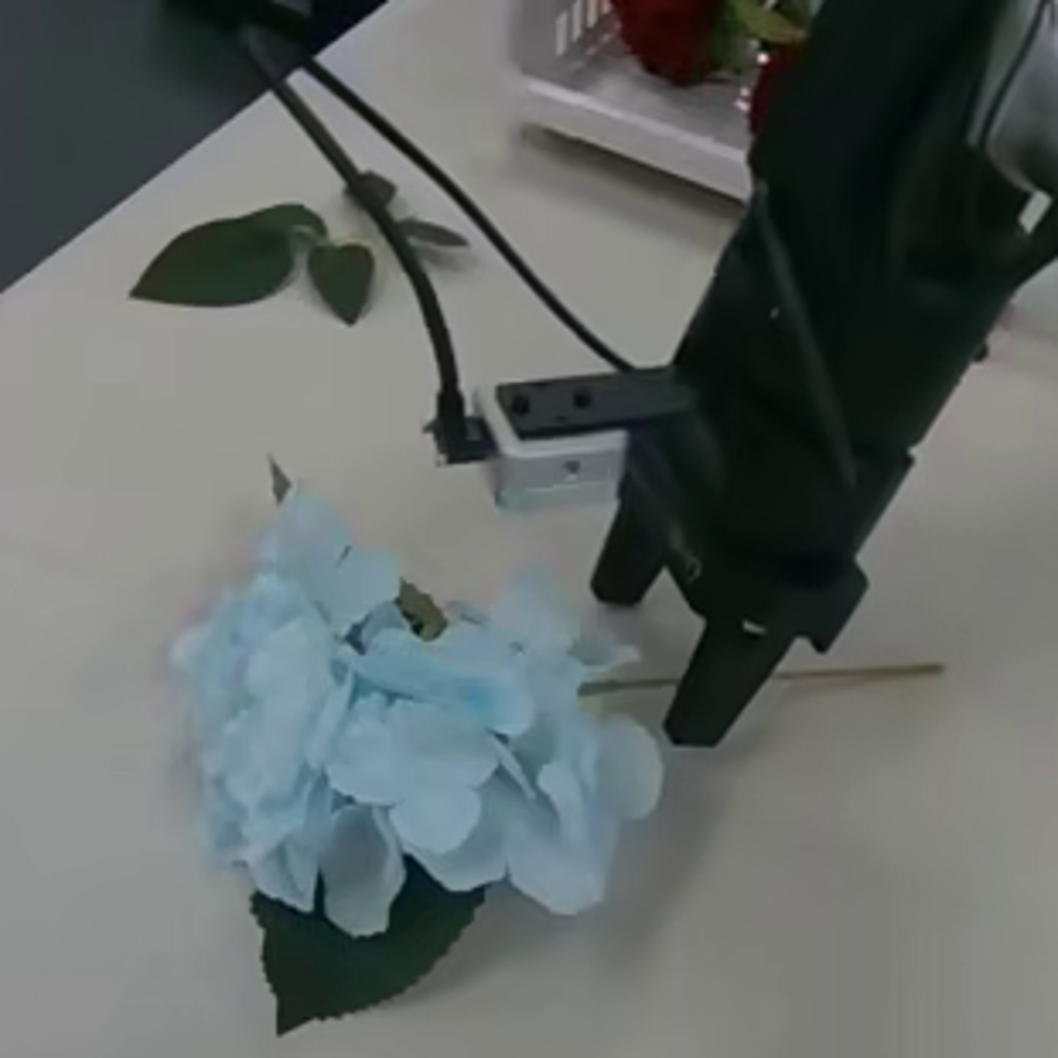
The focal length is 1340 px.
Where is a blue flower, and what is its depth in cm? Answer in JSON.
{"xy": [315, 728], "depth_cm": 39.0}
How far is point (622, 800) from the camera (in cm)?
43.2
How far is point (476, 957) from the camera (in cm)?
43.2
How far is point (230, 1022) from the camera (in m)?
0.400
